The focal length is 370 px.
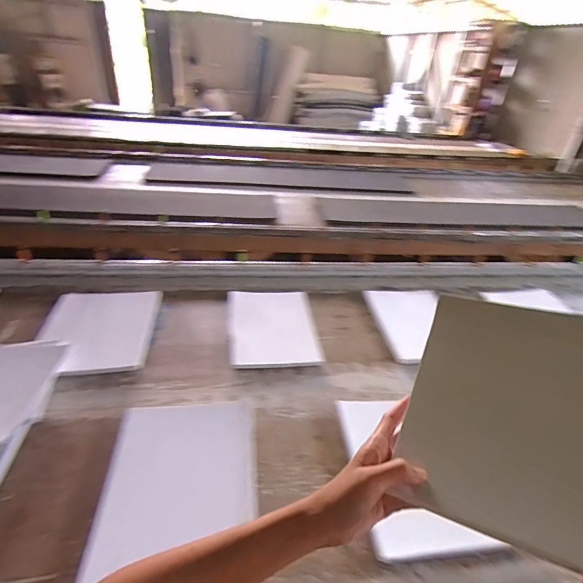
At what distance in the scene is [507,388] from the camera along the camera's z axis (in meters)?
0.36

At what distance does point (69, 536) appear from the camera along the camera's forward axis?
495mm

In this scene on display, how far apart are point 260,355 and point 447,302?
46.5 centimetres

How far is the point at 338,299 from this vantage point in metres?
1.02

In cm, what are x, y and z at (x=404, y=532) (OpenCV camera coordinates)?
(15.6, 33.2, 51.0)

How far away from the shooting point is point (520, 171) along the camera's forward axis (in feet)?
8.01

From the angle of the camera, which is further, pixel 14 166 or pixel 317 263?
pixel 14 166

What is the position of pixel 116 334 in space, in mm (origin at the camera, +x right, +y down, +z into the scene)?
(-406, 100, 858)

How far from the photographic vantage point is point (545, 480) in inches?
12.58

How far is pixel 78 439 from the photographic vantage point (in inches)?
23.99

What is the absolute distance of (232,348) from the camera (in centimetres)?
80.3

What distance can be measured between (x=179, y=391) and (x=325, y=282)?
1.682 ft

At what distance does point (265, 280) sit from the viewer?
41.22 inches

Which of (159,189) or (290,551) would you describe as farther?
(159,189)

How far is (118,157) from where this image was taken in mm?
2138

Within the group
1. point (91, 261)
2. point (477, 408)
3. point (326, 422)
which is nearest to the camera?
point (477, 408)

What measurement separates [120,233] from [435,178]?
1.84 metres

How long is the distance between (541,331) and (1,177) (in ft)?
6.62

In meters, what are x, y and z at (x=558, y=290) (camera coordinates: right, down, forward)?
(0.851, -0.004, 1.182)

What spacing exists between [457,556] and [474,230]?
1.40m

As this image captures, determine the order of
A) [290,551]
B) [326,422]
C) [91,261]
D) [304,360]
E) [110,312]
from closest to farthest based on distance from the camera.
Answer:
[290,551] → [326,422] → [304,360] → [110,312] → [91,261]

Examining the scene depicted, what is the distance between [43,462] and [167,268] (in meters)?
0.59

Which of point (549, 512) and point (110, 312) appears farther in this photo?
point (110, 312)
